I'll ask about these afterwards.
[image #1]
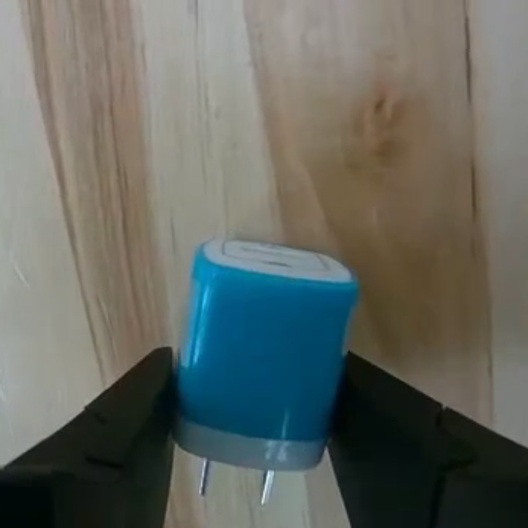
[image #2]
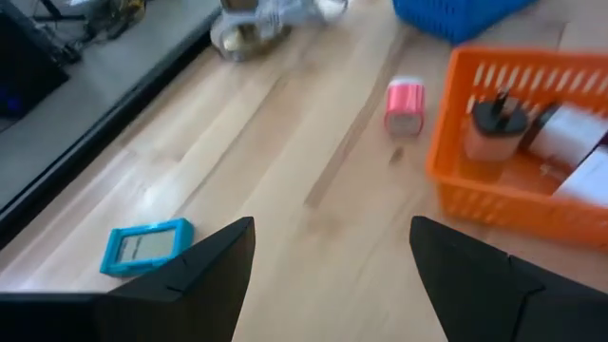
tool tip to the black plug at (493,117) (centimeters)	14.9
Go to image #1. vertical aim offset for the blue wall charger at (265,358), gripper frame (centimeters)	1.7 up
